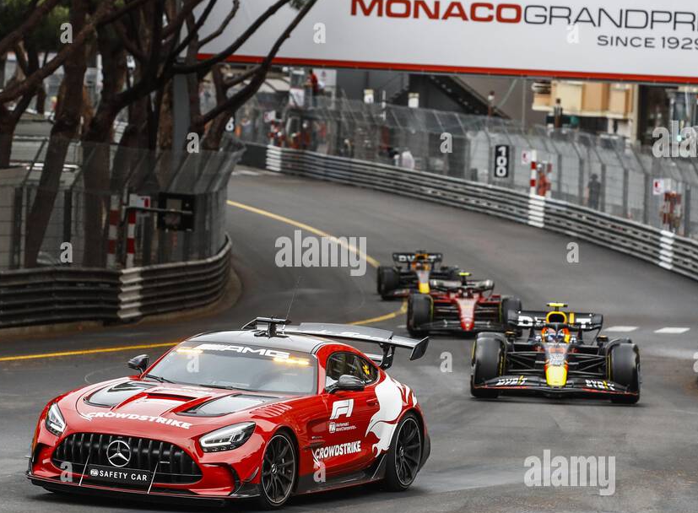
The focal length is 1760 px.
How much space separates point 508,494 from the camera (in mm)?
13494

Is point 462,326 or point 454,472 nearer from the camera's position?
point 454,472

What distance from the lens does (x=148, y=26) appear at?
4286 centimetres

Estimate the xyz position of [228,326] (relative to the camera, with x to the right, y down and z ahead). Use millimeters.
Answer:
(-2106, 1229, 30686)

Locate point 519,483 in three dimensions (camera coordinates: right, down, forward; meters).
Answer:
(1.38, 1.84, 14.25)

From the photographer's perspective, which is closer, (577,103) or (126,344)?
(126,344)

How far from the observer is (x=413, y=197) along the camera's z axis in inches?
2296

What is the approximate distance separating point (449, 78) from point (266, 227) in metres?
30.9

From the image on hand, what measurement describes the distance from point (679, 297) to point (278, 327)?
27.1 metres

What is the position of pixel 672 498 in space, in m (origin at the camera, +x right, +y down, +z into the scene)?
(2.52, 1.89, 13.74)

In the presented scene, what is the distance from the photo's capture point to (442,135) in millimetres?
57306

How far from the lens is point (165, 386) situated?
42.0ft

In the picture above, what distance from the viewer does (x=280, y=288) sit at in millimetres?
40005

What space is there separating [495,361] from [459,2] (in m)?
24.5

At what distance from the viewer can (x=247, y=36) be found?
38.2 meters

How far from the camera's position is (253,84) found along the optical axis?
39.2 metres

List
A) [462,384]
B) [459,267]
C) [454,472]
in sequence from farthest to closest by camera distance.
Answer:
[459,267] → [462,384] → [454,472]

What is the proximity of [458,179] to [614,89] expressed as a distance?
1587 cm

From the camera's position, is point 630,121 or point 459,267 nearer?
point 459,267

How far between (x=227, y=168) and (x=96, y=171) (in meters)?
7.24

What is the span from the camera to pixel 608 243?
48.4 meters

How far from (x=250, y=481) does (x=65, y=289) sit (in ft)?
56.7

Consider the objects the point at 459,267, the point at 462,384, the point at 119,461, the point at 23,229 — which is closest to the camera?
the point at 119,461
